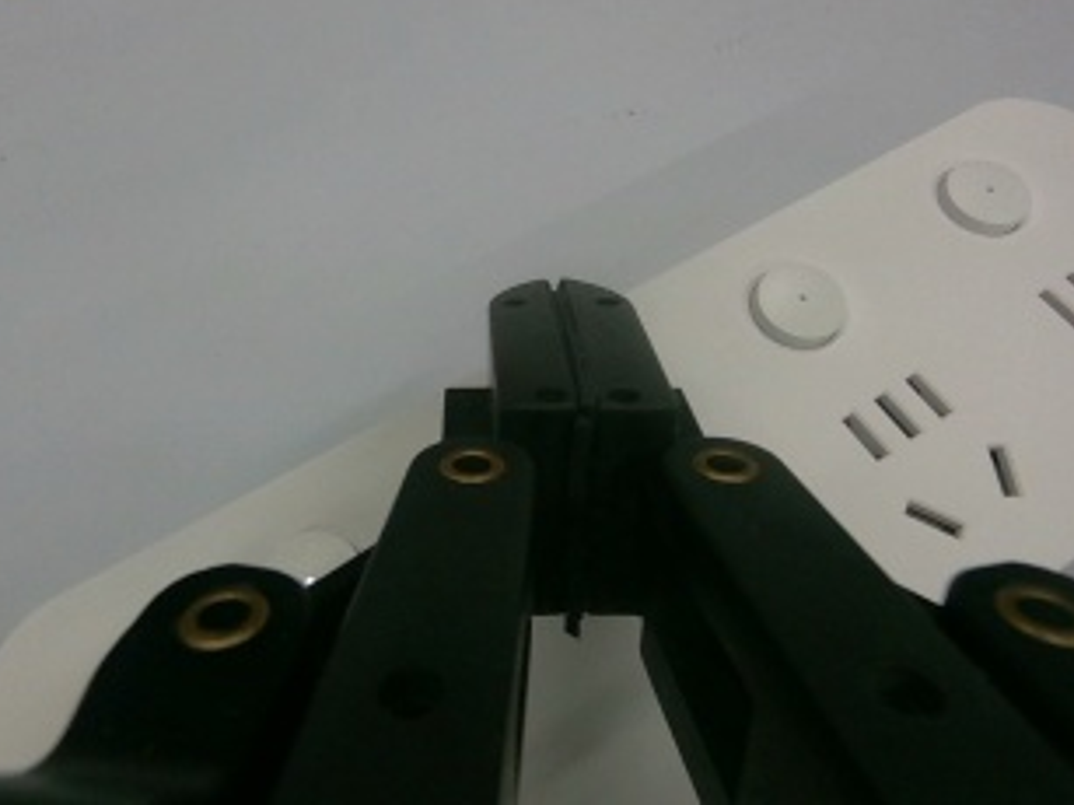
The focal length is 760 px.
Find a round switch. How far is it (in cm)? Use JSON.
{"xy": [799, 309], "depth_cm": 12.1}
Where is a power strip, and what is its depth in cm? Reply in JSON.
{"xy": [960, 334], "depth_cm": 12.1}
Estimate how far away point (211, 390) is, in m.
0.150
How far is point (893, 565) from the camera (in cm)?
10.4
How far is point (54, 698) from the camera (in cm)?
9.6
